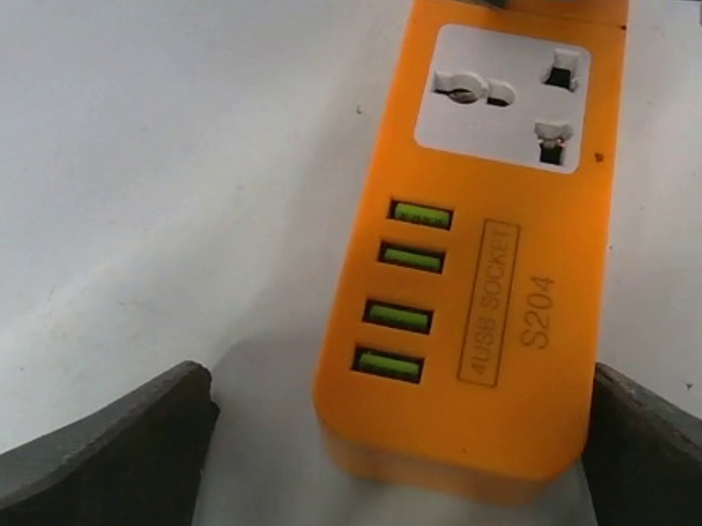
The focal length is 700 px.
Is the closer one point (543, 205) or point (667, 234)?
point (543, 205)

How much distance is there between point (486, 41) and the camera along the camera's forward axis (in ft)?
0.50

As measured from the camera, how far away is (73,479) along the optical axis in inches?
3.47

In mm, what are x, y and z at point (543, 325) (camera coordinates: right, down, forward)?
(35, 11, 125)

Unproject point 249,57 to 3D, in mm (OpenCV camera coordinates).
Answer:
(-28, -57, 199)

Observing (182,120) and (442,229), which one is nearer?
(442,229)

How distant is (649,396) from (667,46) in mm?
121

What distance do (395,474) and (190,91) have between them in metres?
0.12

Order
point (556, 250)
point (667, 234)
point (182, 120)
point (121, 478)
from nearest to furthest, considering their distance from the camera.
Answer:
point (121, 478) < point (556, 250) < point (667, 234) < point (182, 120)

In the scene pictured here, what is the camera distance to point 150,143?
18.7 centimetres

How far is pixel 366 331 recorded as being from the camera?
4.96 inches

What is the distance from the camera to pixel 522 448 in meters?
0.12

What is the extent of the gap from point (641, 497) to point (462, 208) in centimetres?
6.1

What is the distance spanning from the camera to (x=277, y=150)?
18.4 centimetres

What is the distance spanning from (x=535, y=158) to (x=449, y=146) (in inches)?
0.68

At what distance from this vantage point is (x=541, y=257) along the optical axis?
0.427 ft

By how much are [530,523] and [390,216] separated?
70 mm

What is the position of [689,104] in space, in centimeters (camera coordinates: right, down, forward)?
(9.2, -4.3, 18.6)

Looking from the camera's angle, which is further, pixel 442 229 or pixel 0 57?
pixel 0 57

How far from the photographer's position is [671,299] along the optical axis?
0.528ft

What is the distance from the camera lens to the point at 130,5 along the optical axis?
20.9cm

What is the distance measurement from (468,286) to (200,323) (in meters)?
0.07

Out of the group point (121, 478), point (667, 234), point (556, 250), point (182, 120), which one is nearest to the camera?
point (121, 478)
